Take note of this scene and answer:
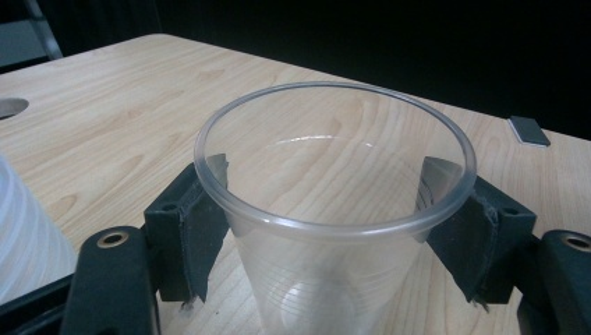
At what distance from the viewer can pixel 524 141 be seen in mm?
255

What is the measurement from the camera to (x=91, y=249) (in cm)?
6.3

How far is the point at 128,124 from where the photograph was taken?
0.26 meters

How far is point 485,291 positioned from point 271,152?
7.1 centimetres

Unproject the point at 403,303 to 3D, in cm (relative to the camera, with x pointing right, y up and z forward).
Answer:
(5.1, -6.4, 14.3)

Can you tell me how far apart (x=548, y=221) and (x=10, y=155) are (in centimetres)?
37.1

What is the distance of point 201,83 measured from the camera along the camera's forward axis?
33.0 cm

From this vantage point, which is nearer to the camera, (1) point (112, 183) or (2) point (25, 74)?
(1) point (112, 183)

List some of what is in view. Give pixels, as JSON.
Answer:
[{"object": "clear cup", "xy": [335, 210]}]

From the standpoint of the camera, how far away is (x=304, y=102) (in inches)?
3.86

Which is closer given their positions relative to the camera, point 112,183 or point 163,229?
point 163,229

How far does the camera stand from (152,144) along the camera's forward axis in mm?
237

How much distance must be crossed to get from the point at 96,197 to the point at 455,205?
0.669ft

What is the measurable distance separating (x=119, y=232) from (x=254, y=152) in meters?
0.04

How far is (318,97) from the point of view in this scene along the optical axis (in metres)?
0.10

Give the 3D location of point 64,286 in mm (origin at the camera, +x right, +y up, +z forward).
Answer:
(-46, -24, 60)

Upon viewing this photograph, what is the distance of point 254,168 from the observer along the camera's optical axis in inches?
4.00

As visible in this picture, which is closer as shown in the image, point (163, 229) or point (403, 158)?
point (163, 229)
